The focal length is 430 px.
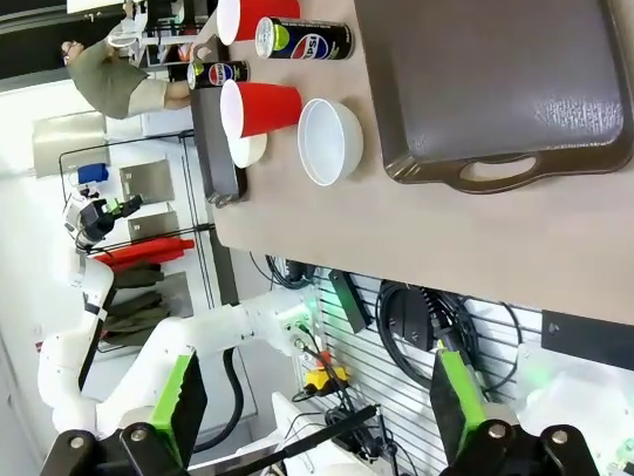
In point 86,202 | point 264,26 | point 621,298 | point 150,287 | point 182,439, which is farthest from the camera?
point 150,287

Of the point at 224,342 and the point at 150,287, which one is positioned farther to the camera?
the point at 150,287

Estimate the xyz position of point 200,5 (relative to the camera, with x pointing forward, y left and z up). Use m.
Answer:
(2.793, 0.865, 1.752)

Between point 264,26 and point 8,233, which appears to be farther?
point 8,233

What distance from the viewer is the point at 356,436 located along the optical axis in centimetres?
97.0

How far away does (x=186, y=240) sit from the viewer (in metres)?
4.100

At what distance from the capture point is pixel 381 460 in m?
0.907

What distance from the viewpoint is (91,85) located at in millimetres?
2744

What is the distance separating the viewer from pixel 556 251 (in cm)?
32.8

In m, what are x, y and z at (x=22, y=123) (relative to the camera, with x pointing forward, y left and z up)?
(3.117, 2.660, 1.047)

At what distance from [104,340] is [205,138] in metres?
3.410

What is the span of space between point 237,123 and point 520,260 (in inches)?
17.44

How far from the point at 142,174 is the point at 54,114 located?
3.501 feet

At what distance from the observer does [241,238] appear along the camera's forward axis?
1.022 m

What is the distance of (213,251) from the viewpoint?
14.180ft

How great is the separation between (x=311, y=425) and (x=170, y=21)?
8.709 feet

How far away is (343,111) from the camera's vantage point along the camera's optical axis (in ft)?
1.655

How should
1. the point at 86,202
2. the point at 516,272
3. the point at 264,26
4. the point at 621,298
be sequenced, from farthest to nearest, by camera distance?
the point at 86,202 > the point at 264,26 > the point at 516,272 > the point at 621,298

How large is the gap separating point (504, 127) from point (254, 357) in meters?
4.153

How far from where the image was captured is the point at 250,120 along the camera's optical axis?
1.970 ft

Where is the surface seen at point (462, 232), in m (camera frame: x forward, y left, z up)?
(0.424, -0.150, 0.006)

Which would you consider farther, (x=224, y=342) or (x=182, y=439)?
(x=224, y=342)

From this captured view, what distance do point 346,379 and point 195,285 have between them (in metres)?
3.522
